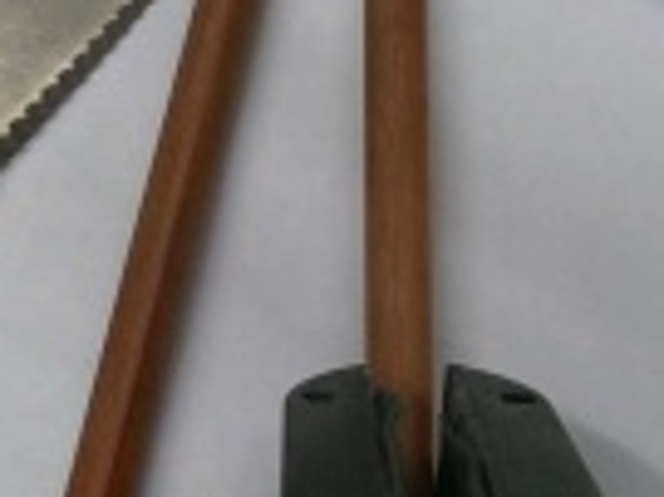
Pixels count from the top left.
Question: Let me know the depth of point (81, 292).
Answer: 0.122 m

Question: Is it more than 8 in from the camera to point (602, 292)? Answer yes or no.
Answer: no

